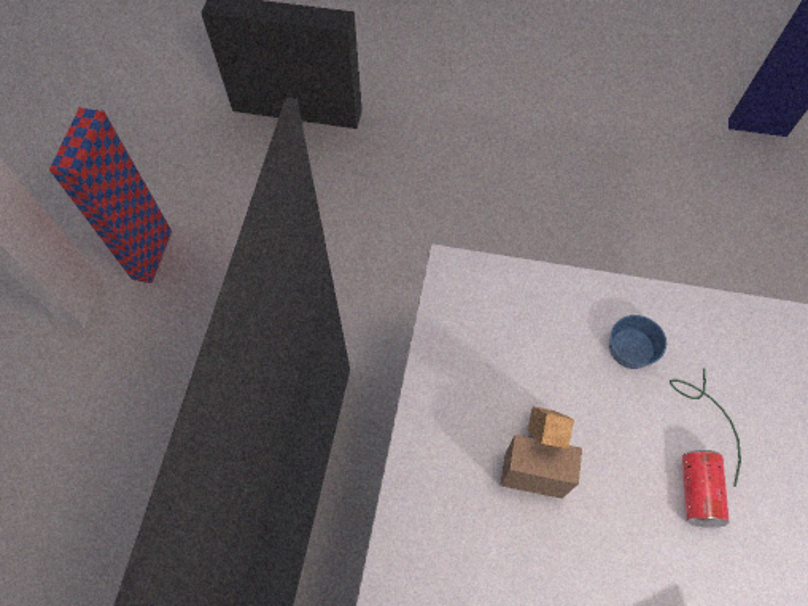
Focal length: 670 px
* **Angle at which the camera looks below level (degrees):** 63
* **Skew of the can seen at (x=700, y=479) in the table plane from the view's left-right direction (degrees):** 85
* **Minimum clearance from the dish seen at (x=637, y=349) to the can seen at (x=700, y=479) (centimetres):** 17.1
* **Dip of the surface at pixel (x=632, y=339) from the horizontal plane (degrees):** 1
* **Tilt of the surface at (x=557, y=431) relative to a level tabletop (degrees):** 22
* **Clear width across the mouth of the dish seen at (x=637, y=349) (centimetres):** 9.8
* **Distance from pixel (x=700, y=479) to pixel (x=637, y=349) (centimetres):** 27.7
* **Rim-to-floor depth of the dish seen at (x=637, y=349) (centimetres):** 3.8
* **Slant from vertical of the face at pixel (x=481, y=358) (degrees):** 90
